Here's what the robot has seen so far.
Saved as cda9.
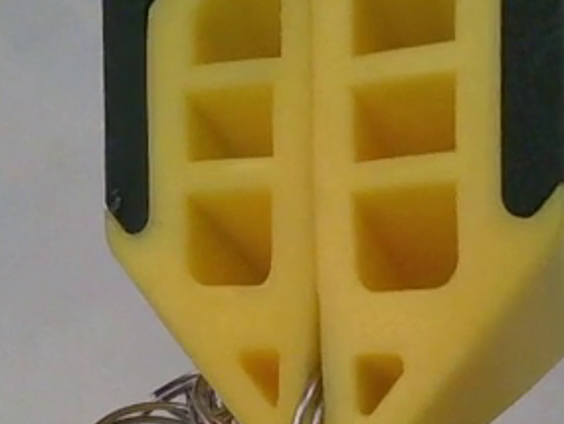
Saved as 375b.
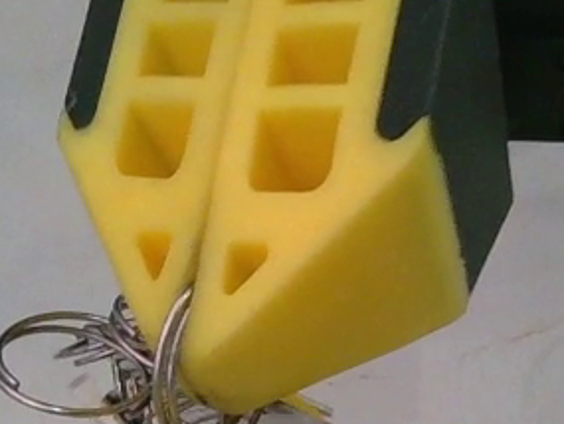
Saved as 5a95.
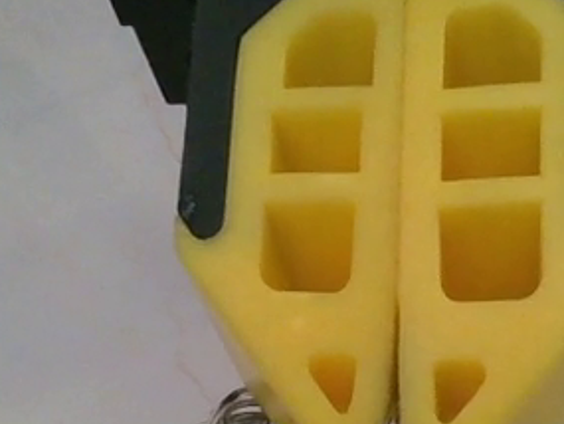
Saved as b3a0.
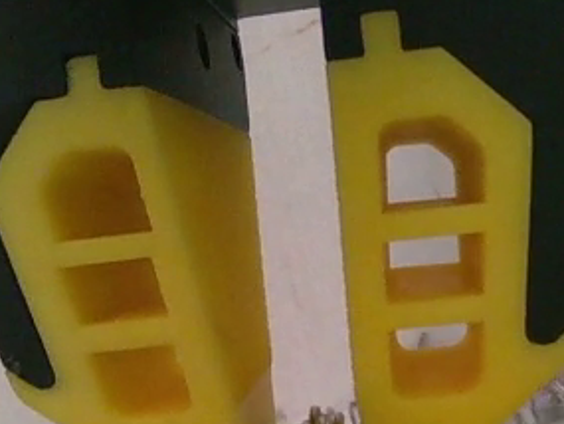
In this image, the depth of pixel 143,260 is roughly 9.4 centimetres.
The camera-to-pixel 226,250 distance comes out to 10.5 centimetres.
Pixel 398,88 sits 7.6 centimetres from the camera.
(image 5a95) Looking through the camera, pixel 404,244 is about 8.2 centimetres away.
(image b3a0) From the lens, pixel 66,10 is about 8.0 centimetres away.
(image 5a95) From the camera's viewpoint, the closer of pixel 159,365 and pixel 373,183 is pixel 373,183.
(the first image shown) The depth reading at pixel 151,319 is 39.1 centimetres.
